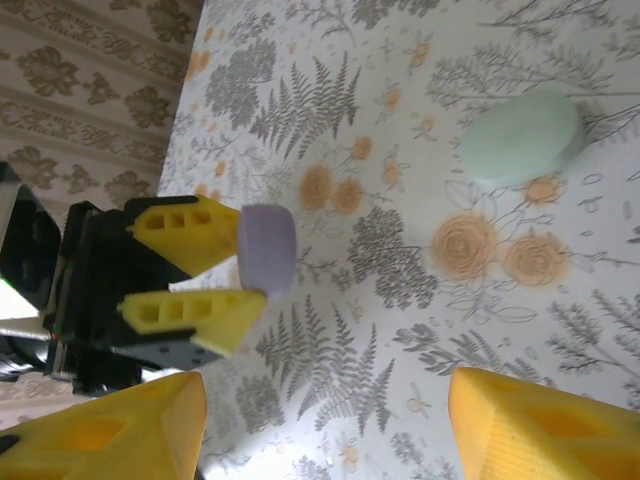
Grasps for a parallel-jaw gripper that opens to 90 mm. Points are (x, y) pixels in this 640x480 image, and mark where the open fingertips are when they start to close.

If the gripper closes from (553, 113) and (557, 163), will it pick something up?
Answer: No

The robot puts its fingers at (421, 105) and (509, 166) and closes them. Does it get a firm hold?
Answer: No

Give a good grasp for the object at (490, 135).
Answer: [[513, 96], [543, 200]]

